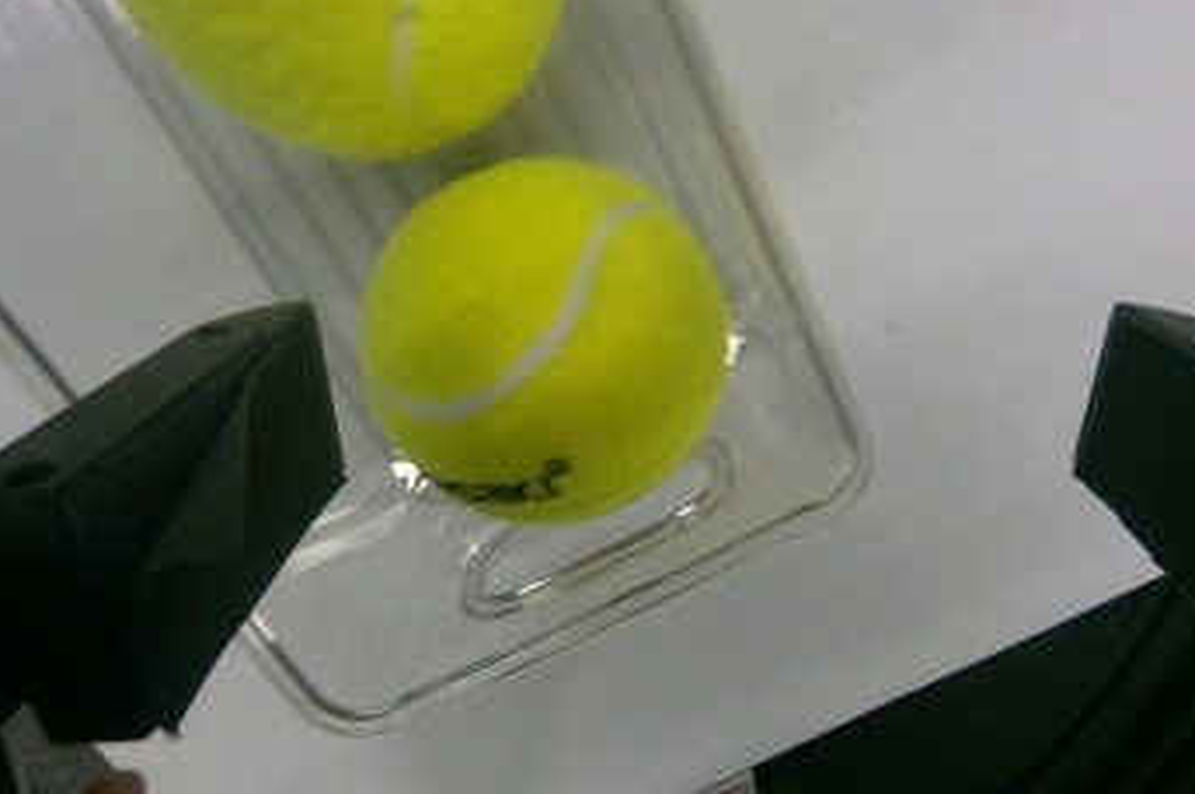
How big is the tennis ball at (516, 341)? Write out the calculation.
Real size ~ 6.0 cm
Opposite edges: (364, 341), (726, 341)
Size in the image = 726 - 364 = 362 px
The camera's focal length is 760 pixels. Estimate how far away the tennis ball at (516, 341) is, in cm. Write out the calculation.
Distance from the camera = focal length * real size / size in the image = 760 * 6.0 / 362 = 12.6 cm
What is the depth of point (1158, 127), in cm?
18.4
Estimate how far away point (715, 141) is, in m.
0.171
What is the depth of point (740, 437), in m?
0.196
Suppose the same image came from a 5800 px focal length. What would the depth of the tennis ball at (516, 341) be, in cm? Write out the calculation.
Distance from the camera = focal length * real size / size in the image = 5800 * 6.0 / 362 = 96.1 cm
